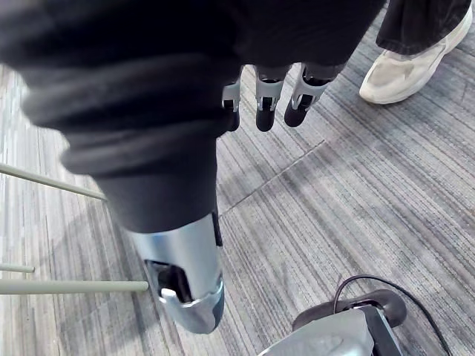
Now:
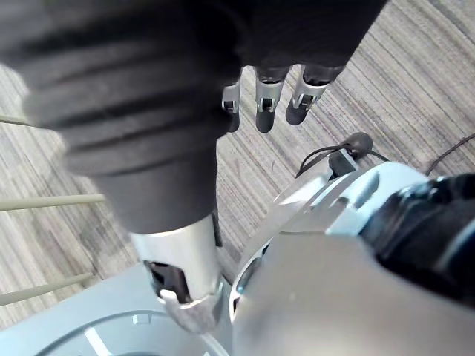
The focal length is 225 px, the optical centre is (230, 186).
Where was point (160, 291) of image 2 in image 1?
on the gripper
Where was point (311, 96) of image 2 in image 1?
on the gripper
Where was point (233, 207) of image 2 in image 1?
[271, 334]
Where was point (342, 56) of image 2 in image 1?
on the gripper
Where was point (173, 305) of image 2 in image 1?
on the gripper
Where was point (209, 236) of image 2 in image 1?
on the gripper
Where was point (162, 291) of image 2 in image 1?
on the gripper
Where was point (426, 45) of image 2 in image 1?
out of view
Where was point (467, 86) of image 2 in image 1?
out of view
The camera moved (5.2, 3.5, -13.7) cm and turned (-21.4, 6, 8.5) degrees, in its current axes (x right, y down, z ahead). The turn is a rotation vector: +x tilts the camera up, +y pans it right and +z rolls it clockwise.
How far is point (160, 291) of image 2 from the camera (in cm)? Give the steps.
Same point in image 1: it moves with the camera, so can't triangulate
Estimated depth ≈ 7.4 cm
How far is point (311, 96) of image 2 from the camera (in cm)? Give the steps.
Same point in image 1: it moves with the camera, so can't triangulate
Estimated depth ≈ 15.0 cm
